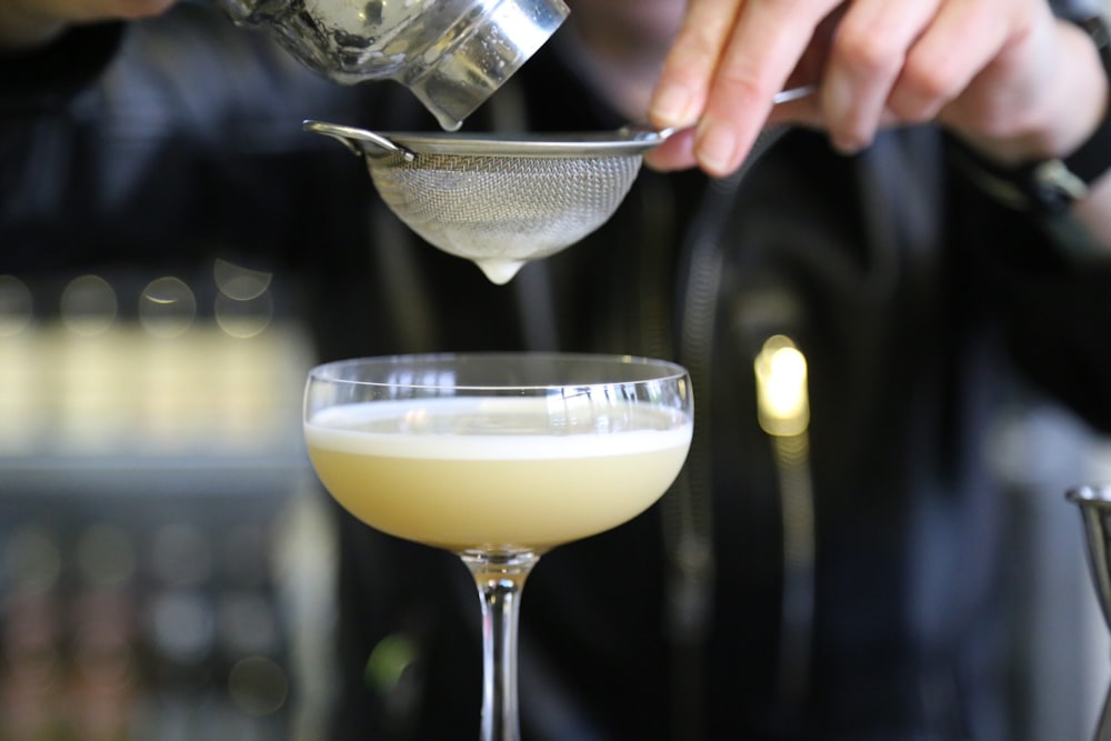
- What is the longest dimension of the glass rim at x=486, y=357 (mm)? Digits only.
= 95
